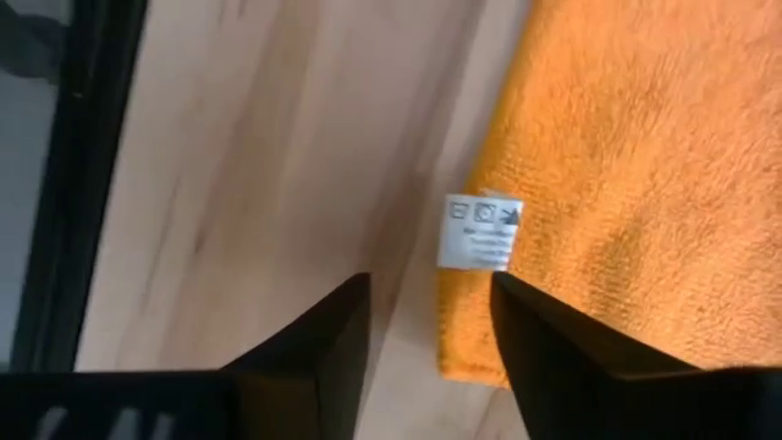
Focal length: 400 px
Hey, is the small white tag off to the left of your fingertips? Return a boolean. -> False
Are the jaws located left of the orange towel at (633, 146) in this frame? Return a boolean. -> True
Looking at the frame, which way is the small white tag from the orange towel at (633, 146), up or down? -> down
